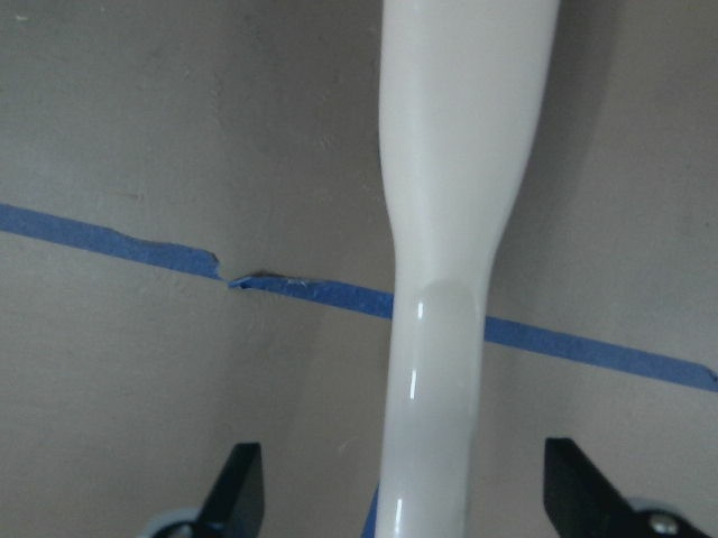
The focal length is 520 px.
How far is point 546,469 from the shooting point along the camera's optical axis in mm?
146

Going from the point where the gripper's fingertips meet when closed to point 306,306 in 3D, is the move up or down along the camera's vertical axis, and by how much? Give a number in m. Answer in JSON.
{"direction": "up", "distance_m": 0.045}

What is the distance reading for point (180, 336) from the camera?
195mm

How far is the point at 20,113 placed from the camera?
0.17 meters

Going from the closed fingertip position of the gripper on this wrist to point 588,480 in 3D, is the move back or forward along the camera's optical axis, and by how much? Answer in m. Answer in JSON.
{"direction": "back", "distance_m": 0.038}

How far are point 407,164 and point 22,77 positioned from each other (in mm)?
134

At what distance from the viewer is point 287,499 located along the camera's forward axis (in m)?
0.22

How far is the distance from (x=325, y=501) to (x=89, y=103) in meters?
0.17

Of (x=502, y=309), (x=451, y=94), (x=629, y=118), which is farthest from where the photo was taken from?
(x=502, y=309)

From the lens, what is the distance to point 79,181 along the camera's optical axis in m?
0.18

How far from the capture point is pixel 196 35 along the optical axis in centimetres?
16.2

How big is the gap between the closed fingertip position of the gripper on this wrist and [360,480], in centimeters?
6.2

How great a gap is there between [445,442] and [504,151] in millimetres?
68

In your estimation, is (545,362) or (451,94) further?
(545,362)

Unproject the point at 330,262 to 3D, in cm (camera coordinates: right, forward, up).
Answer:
(-1.1, 18.5, 0.3)

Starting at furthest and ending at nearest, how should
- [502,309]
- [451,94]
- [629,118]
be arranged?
[502,309], [629,118], [451,94]

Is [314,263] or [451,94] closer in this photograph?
[451,94]

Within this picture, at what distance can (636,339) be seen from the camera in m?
0.19

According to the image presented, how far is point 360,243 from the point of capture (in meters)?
0.18

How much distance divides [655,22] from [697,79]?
0.02m

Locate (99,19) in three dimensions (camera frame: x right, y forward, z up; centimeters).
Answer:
(-8.1, 16.1, 7.8)

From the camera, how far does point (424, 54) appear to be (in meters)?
0.11

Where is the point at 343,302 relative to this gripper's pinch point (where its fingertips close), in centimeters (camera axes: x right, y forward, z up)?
(-1.8, 2.9, 4.6)

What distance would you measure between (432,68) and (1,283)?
172mm

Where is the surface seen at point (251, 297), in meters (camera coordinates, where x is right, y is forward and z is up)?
(-0.039, 0.189, -0.010)

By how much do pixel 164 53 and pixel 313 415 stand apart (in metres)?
0.14
